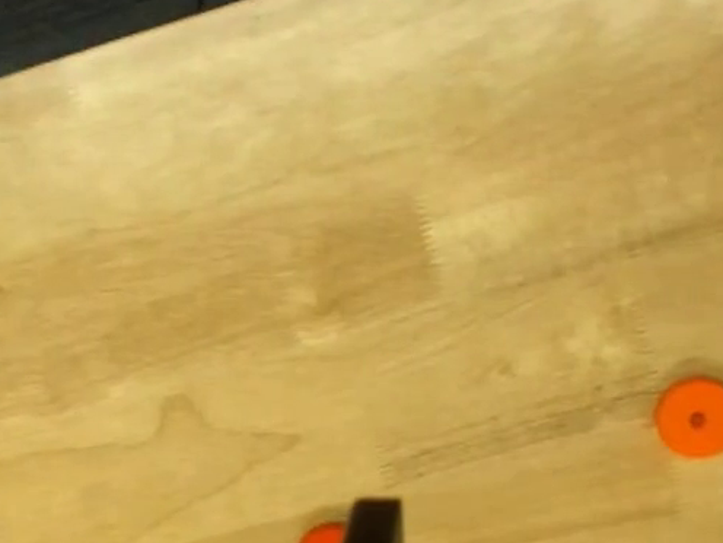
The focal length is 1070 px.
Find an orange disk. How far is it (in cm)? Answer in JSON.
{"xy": [698, 406], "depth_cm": 48.0}
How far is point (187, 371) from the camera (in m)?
0.495
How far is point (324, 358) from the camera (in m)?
0.490
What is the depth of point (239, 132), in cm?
46.5
